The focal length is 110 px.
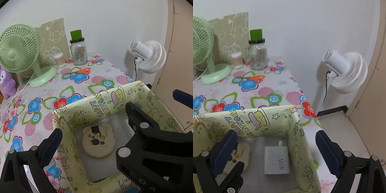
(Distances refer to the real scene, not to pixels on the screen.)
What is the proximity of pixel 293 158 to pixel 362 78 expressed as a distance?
0.539 m

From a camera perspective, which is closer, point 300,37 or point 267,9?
point 267,9

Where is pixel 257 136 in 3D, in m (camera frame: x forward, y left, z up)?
(0.212, 0.067, -0.086)

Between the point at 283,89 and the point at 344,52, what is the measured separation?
635 millimetres

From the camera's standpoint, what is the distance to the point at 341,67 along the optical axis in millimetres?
546

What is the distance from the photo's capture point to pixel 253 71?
462 millimetres

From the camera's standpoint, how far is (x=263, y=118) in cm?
18.4

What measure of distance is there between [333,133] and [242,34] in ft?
3.914

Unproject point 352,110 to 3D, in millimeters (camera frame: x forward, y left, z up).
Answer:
(1144, -777, -164)

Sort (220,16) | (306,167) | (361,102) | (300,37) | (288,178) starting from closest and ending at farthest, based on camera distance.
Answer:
(306,167)
(288,178)
(220,16)
(300,37)
(361,102)

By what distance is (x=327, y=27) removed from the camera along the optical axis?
544mm

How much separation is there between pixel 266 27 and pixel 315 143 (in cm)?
55.3

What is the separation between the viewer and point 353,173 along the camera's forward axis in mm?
48

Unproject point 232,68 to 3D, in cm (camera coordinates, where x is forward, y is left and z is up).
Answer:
(48.4, 28.8, 15.1)

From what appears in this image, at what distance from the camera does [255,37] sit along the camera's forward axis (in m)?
0.374

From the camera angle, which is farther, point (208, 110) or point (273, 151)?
point (208, 110)

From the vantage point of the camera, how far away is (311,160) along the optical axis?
4.56 inches

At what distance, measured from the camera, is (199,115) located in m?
0.143

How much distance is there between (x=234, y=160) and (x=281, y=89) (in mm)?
273

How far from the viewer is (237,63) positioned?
1.532 feet

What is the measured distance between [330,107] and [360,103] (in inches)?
14.45

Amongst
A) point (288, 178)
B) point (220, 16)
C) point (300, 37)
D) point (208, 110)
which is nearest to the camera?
point (288, 178)

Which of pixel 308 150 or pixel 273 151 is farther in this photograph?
pixel 273 151
